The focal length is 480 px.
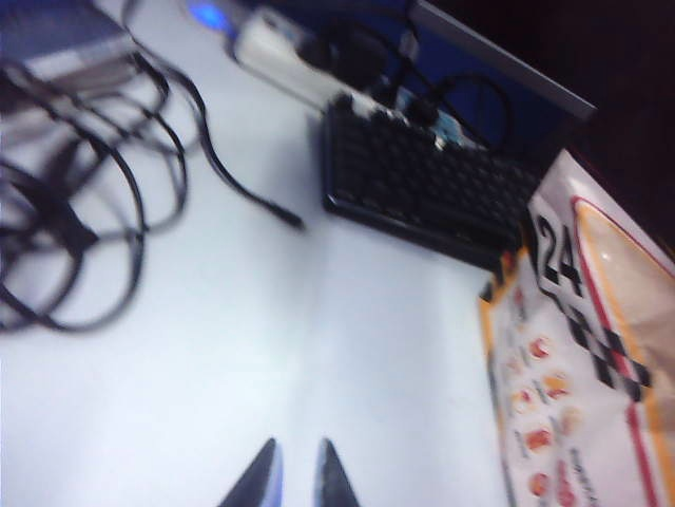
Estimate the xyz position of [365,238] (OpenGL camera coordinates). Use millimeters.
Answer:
(16, 14, -391)

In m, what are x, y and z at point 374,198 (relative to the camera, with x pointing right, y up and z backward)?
(0.023, 0.047, -0.392)

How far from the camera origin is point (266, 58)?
1.561ft

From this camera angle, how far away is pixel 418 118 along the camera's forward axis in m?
0.519

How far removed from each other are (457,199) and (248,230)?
0.676ft

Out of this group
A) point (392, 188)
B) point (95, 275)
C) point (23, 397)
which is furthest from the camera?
point (392, 188)

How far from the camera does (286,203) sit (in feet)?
1.209

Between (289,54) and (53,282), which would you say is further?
(289,54)

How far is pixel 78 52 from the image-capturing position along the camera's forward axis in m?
0.313

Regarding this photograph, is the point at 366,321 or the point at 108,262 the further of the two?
the point at 366,321

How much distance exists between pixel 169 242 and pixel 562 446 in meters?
0.255

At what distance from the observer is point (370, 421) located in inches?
10.76

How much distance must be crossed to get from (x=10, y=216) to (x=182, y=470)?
151mm

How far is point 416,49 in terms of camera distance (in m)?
0.458

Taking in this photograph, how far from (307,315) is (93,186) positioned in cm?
14.9

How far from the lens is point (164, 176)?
32.2 cm

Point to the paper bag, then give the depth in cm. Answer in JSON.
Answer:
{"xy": [590, 359], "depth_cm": 28.1}

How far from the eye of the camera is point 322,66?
0.489m
